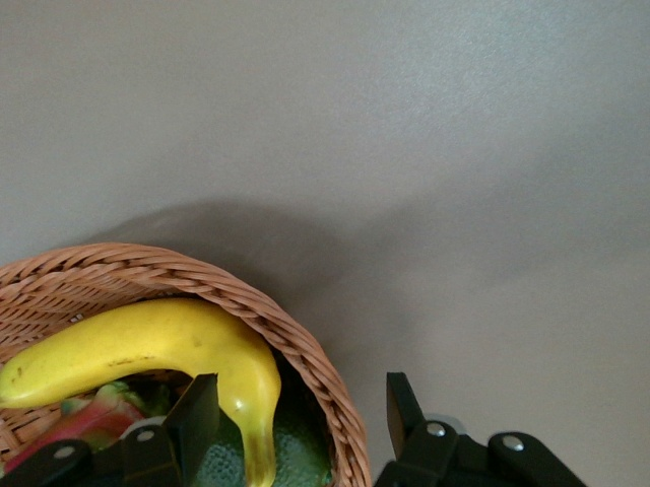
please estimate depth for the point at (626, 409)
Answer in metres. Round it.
0.25 meters
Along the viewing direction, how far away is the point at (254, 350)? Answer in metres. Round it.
0.19 meters
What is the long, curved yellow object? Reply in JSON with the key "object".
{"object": "banana"}
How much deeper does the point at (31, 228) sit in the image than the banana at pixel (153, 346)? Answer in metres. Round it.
0.05 meters
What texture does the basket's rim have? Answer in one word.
Woven
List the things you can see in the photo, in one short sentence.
I can see a wicker basket holding a banana, a reddish-pink fruit and a bumpy dark green item, along with black gripper fingers and a plain grey surface.
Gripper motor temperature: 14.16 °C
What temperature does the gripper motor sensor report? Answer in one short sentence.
The gripper motor temperature is 14.16 °C.
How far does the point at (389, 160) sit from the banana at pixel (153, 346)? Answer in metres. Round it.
0.17 meters
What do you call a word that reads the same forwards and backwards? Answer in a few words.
A palindrome
